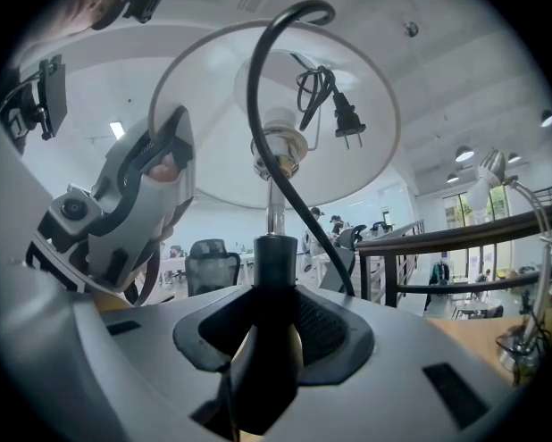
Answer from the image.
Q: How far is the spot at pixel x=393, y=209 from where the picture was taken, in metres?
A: 3.949m
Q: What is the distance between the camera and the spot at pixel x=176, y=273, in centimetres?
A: 355.5cm
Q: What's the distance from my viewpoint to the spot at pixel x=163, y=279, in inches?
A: 119.9in
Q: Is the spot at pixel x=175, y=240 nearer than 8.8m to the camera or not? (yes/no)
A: yes
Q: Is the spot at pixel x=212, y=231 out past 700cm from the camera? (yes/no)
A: no
